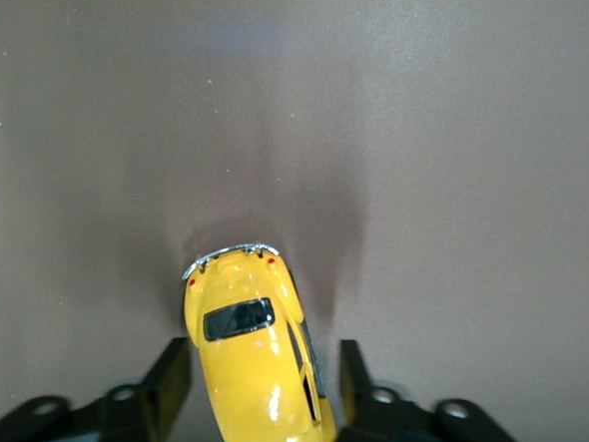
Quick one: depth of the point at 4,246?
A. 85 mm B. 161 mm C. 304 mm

B. 161 mm

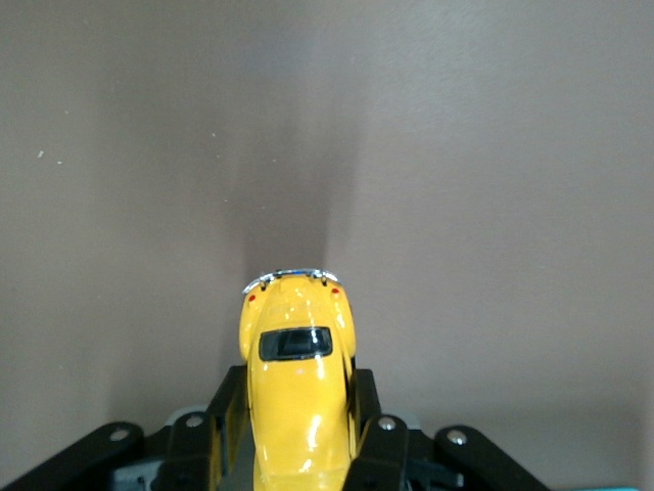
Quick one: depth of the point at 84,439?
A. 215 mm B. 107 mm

B. 107 mm

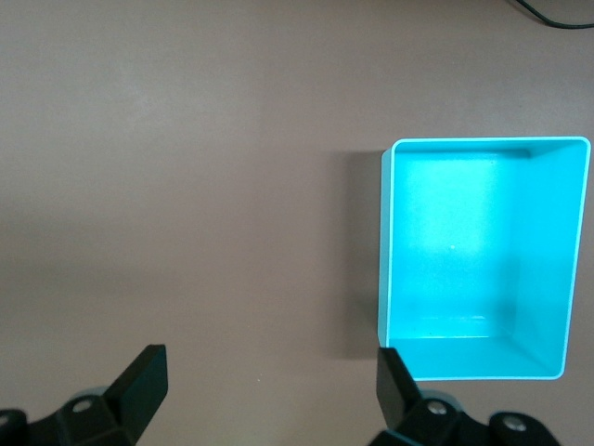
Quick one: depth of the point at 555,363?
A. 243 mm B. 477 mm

B. 477 mm

